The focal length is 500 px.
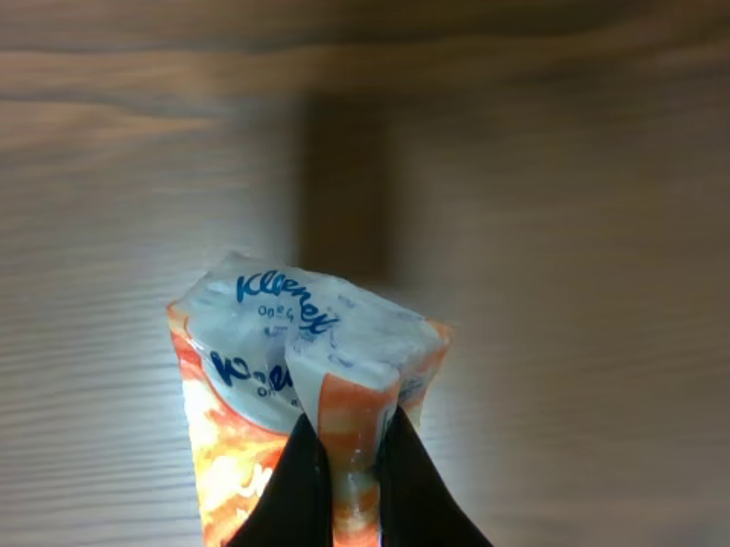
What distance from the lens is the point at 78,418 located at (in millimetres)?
182

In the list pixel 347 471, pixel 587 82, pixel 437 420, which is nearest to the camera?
pixel 347 471

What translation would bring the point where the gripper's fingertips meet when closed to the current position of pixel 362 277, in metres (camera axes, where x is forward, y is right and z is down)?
(0.076, 0.004, -0.033)

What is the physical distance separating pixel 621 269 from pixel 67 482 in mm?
224

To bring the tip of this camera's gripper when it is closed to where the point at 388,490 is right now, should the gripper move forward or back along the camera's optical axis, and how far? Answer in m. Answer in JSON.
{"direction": "back", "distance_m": 0.028}

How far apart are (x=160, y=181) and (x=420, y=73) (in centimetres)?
9.1

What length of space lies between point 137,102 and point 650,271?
18.1 centimetres

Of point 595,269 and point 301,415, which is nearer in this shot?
point 301,415

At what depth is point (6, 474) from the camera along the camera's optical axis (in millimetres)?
188

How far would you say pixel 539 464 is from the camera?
0.641 feet

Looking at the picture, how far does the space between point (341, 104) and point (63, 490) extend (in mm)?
184

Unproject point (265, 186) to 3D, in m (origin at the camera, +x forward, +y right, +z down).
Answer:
(0.161, -0.033, -0.029)

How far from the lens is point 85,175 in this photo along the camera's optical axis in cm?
15.8

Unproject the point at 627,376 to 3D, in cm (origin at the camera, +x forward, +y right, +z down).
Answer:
(18.6, 9.7, 3.8)

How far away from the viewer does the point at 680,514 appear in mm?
204

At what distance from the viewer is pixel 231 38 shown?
14.9cm

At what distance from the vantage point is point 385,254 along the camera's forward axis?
17.0 cm

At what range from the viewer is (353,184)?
0.163m

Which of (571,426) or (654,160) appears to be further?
(571,426)

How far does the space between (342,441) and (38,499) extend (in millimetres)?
180

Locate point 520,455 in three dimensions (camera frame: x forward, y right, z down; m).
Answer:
(0.194, 0.060, 0.070)

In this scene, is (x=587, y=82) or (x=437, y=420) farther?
(x=437, y=420)

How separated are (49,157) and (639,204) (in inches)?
7.72

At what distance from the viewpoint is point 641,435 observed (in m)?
0.193

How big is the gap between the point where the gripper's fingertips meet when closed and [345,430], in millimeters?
16

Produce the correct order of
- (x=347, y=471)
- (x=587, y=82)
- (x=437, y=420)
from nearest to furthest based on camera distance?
(x=347, y=471)
(x=587, y=82)
(x=437, y=420)

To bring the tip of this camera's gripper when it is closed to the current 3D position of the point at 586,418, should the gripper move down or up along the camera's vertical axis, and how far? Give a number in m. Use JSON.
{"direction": "down", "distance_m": 0.021}
